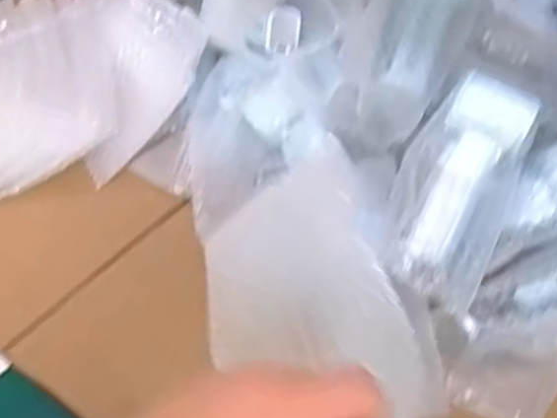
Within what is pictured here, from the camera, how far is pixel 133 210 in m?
0.598

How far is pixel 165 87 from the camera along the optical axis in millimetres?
617

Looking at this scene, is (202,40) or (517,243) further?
(202,40)

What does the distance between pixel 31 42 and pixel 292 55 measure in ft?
0.801

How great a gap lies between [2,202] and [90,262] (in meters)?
0.110

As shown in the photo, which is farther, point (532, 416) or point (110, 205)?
point (110, 205)

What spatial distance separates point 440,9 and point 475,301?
0.734ft

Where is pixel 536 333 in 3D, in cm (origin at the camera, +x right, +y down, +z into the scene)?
(17.0, 8.2, 47.2)

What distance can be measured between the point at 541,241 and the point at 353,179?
13.9cm

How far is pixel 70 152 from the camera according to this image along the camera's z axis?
0.598 m

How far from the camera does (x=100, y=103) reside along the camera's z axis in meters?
0.619

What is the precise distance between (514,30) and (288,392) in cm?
39.5

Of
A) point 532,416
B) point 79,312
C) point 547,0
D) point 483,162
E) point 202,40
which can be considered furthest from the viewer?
point 547,0

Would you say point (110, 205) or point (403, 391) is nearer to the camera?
point (403, 391)

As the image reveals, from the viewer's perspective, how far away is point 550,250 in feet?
1.628

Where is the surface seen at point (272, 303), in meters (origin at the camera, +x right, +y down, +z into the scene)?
(-0.004, 0.063, 0.479)

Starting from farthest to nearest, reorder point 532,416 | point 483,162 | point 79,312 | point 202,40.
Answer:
point 202,40 → point 79,312 → point 483,162 → point 532,416

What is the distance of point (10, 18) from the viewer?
0.656 metres

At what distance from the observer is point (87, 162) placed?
2.054ft

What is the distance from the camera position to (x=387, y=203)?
51.9cm

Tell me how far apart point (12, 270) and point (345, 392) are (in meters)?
0.360

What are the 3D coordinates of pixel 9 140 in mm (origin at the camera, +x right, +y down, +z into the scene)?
(-226, -58, 594)

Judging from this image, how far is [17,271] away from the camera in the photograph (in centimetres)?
56.4
